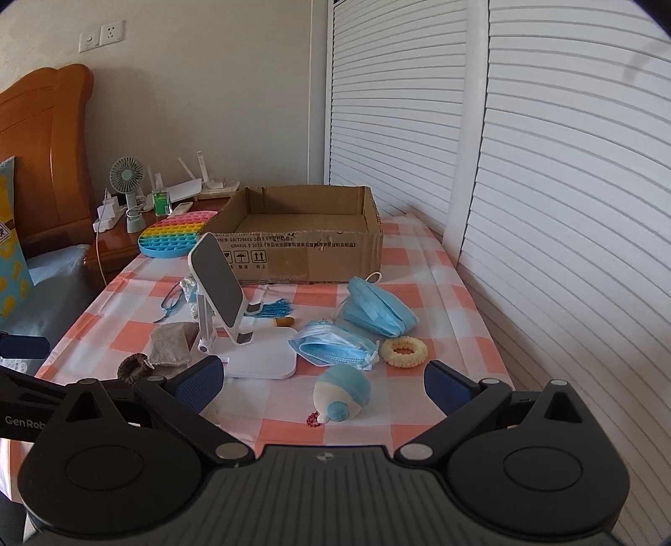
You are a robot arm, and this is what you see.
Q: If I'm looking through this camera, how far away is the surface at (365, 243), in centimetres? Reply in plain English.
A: I'd say 39.8 cm.
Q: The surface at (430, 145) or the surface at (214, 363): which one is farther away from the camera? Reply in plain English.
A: My answer is the surface at (430, 145).
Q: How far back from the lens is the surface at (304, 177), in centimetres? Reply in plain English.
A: The depth is 117.0 cm.
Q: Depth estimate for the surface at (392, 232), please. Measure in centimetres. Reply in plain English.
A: 57.9 cm.
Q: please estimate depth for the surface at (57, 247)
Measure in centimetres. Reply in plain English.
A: Roughly 72.3 cm.
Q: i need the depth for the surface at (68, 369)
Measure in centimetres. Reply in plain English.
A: It's about 27.8 cm away.
